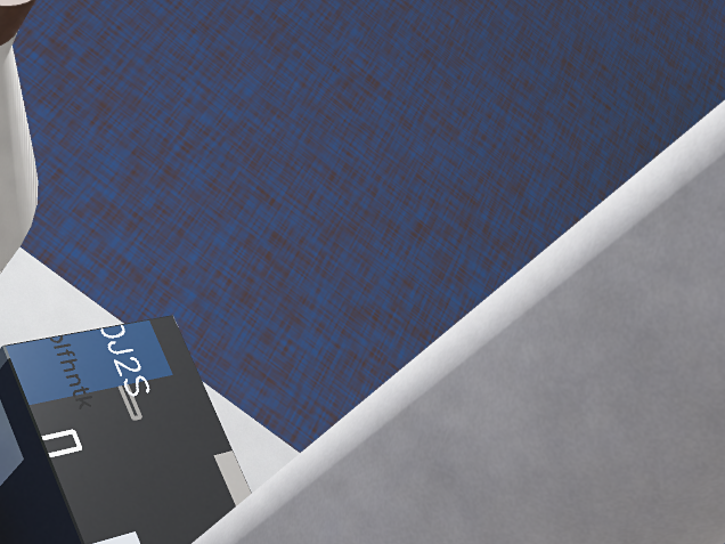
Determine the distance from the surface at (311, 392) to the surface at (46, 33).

About 50.3cm

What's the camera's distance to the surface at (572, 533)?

About 25.4cm

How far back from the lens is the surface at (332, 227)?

About 181.2cm

